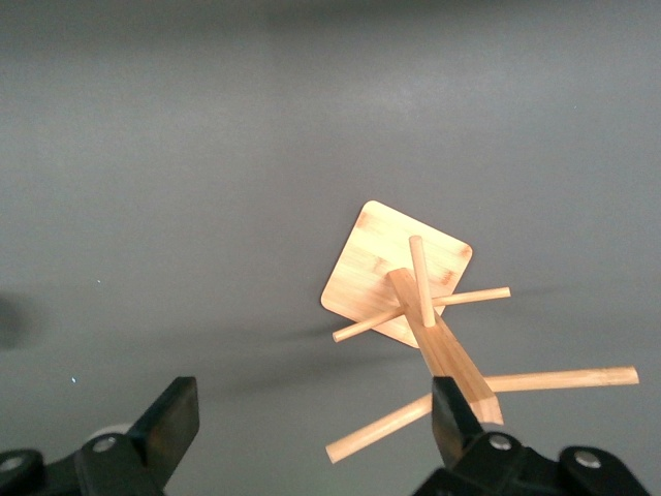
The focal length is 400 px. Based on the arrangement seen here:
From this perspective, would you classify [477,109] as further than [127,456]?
Yes

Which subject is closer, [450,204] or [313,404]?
[450,204]

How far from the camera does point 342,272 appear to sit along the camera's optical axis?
0.54 metres

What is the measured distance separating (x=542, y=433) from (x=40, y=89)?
846mm

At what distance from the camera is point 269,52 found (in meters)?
0.51

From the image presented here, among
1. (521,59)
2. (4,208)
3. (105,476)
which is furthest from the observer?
(4,208)

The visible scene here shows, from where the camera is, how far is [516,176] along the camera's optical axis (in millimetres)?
529

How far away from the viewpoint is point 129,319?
0.56m

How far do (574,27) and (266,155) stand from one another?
1.394 ft

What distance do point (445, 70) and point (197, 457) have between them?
650 millimetres

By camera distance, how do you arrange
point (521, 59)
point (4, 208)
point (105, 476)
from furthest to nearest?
point (4, 208)
point (521, 59)
point (105, 476)

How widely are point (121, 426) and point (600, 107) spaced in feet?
2.63

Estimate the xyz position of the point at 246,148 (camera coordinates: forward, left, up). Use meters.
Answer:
(0.528, 0.115, 0.134)

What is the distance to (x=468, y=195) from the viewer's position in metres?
0.53

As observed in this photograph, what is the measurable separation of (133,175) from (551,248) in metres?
0.57

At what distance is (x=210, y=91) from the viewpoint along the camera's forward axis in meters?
0.52

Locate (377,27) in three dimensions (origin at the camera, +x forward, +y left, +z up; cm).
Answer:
(50.4, -5.6, 28.2)

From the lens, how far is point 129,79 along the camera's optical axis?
517 millimetres

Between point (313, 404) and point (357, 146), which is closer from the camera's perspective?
point (357, 146)

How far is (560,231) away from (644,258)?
126 mm

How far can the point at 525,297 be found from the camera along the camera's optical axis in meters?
0.55

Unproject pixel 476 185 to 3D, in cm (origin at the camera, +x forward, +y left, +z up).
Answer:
(53.2, -19.1, 8.5)

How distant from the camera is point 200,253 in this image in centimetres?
55.0
